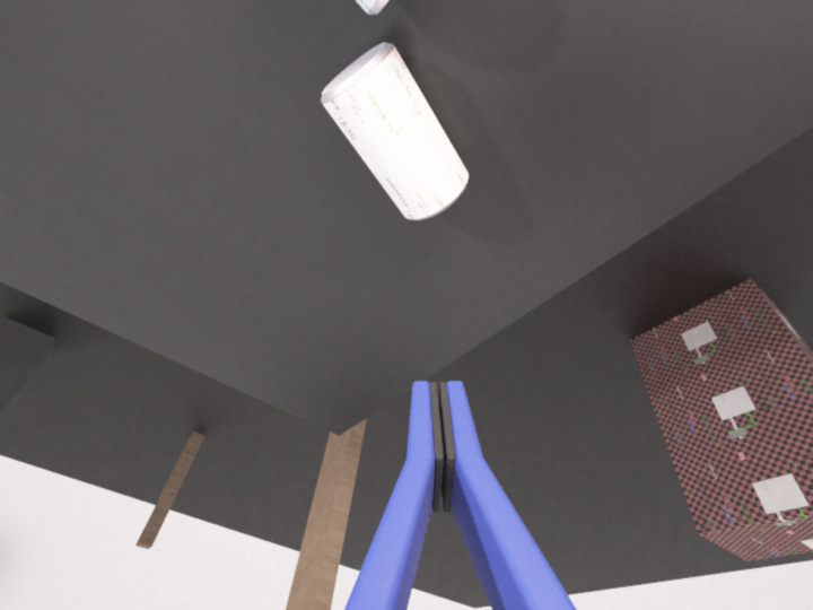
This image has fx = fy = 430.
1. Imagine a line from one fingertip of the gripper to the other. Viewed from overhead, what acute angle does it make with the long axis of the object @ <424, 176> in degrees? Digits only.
57
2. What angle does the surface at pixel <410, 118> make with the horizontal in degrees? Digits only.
46
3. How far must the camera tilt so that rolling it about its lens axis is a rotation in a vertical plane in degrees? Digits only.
45
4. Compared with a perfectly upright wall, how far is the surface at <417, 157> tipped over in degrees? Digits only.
65
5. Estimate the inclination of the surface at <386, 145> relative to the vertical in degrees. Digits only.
89
